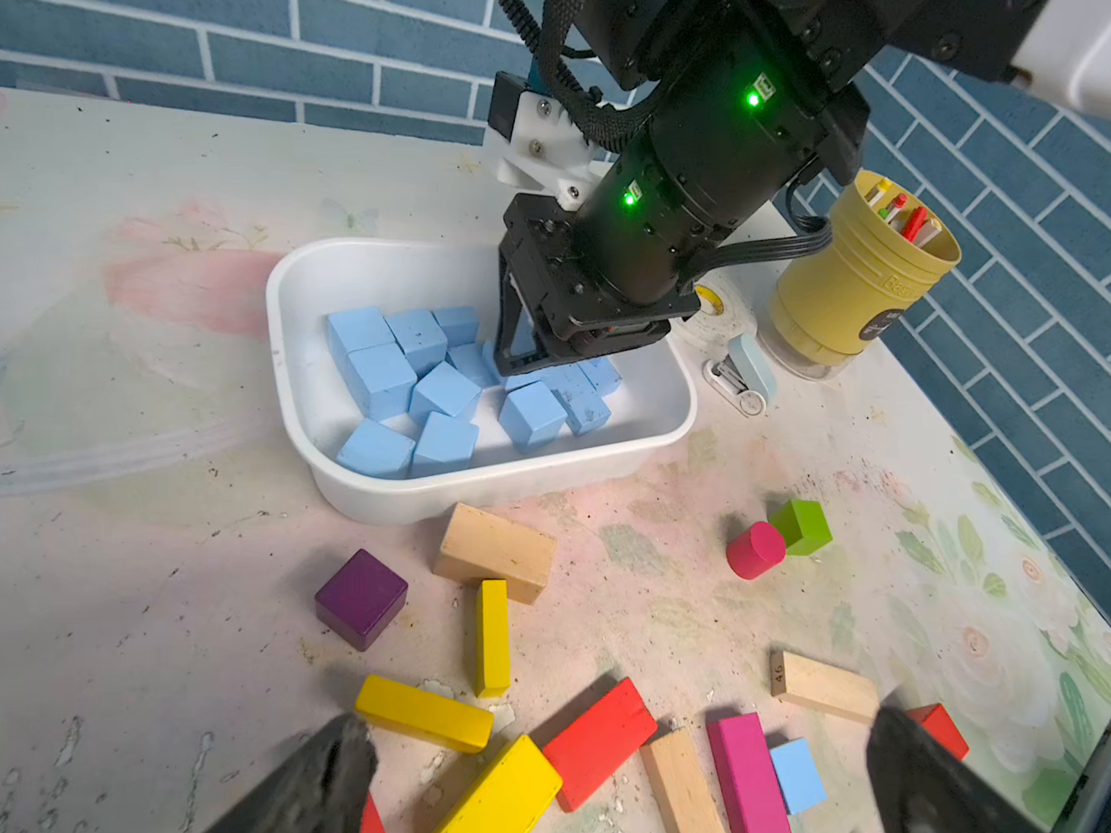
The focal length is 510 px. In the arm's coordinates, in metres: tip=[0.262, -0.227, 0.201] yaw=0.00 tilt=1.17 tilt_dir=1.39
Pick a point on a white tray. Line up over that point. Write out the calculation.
White tray: pixel (472, 491)
Going straight down, the gripper lands at: (452, 796)
Gap right in the image ≈ -0.020 m (measured in the arm's xy plane; from this camera angle, the point appears right of the landing spot)
Gap up in the image ≈ 0.121 m
Image right, in the arm's axes = (cos(yaw), sin(yaw)) = (cos(0.00), sin(0.00)) = (1.000, 0.000)
Image up, in the arm's axes = (-sin(yaw), cos(yaw)) = (0.000, 1.000)
Move = gap right × image right + gap up × image up = -0.020 × (1.000, 0.000) + 0.121 × (0.000, 1.000) = (-0.020, 0.121) m
Target = tip + move = (0.262, -0.227) + (-0.020, 0.121) = (0.242, -0.106) m
Length of the move = √((-0.020)² + 0.121²) = 0.123 m
Lined up before moving (within 0.02 m)? 0.123 ≥ 0.02, so no
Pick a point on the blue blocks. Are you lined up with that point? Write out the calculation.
Blue blocks: pixel (379, 381)
Going straight down, the gripper lands at: (452, 796)
Gap right in the image ≈ -0.082 m
Gap up in the image ≈ 0.184 m
Image right, in the arm's axes = (cos(yaw), sin(yaw)) = (cos(0.00), sin(0.00)) = (1.000, 0.000)
Image up, in the arm's axes = (-sin(yaw), cos(yaw)) = (0.000, 1.000)
Move = gap right × image right + gap up × image up = -0.082 × (1.000, 0.000) + 0.184 × (0.000, 1.000) = (-0.082, 0.184) m
Target = tip + move = (0.262, -0.227) + (-0.082, 0.184) = (0.180, -0.043) m
Length of the move = √((-0.082)² + 0.184²) = 0.201 m
Lined up (within 0.02 m)? 0.201 ≥ 0.02, so no
